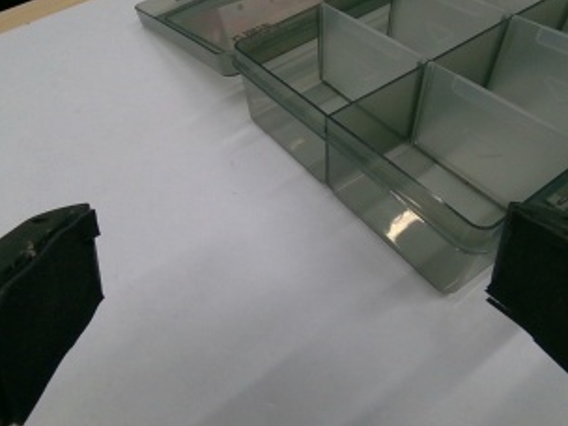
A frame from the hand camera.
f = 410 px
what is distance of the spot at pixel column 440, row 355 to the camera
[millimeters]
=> approximately 132 mm
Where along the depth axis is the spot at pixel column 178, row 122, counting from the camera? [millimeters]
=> approximately 213 mm
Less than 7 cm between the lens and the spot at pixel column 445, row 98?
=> nope
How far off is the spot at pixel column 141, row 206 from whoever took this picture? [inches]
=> approximately 7.1 in
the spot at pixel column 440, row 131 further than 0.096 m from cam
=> yep
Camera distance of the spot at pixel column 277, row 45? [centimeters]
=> approximately 19.1 cm
